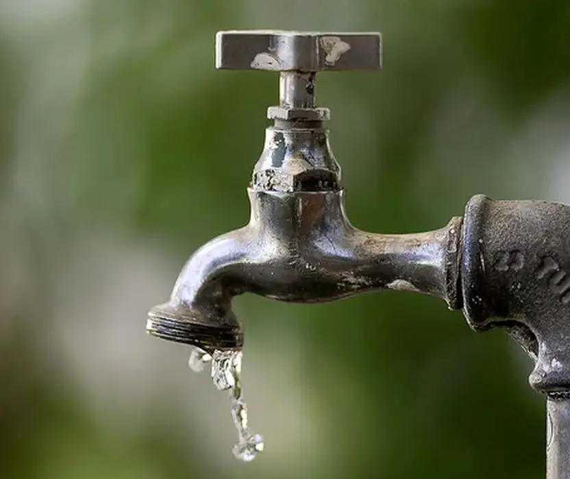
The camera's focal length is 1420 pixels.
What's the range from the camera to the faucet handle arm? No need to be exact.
461 millimetres or so.

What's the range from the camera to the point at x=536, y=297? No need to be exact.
Maybe 446 millimetres.

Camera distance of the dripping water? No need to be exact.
I'd say 502 millimetres.

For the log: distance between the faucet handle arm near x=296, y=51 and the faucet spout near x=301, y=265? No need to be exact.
Best guess: 71 millimetres.

